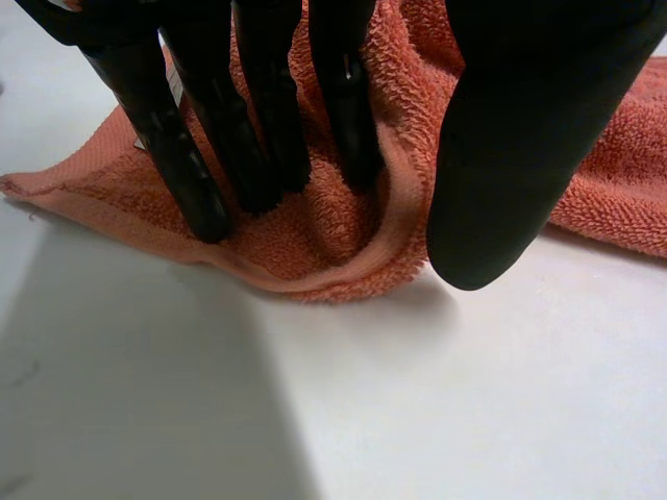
So how far away from us is the spot at 590,360 in this picture?
11.4 in.
How far is the spot at 510,386 from me, looking through this camera?
10.9 in.
Okay, the spot at 616,331 versus the spot at 359,464: which one's closer to the camera?
The spot at 359,464.
The spot at 447,449 is it farther from camera than the spot at 524,294?
No.
Depth estimate for the spot at 365,449, please.
10.0 in.
how far is it the spot at 590,360 to the spot at 524,294
2.5 in.
The spot at 365,449 is how far from the spot at 359,464?
0.4 in.
Judging from the image, how far is the spot at 447,449 from the spot at 616,331?
6.3 in.
